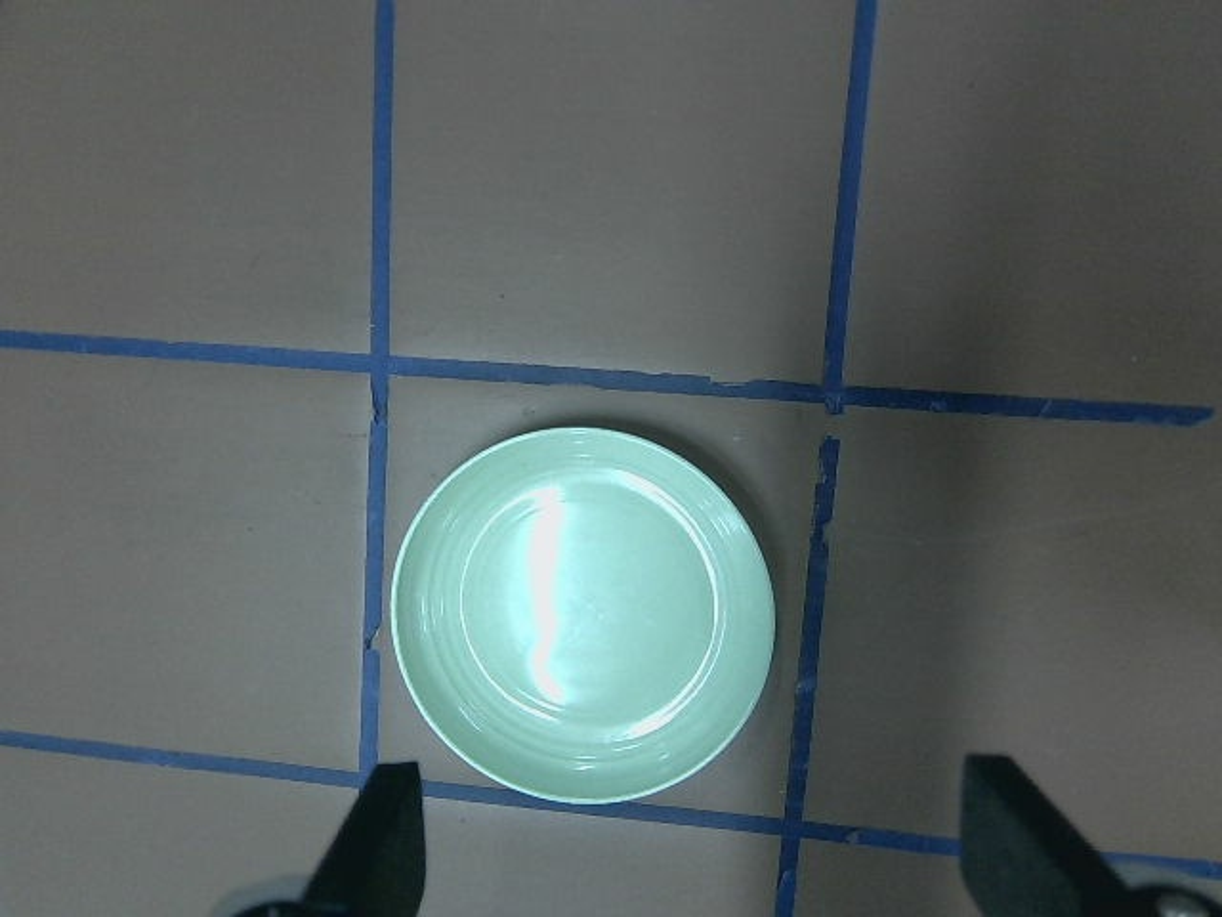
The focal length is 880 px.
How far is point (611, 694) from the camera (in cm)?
48.9
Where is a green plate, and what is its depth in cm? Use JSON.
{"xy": [583, 612], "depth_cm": 48.5}
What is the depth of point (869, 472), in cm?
46.4
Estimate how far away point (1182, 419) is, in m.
0.45
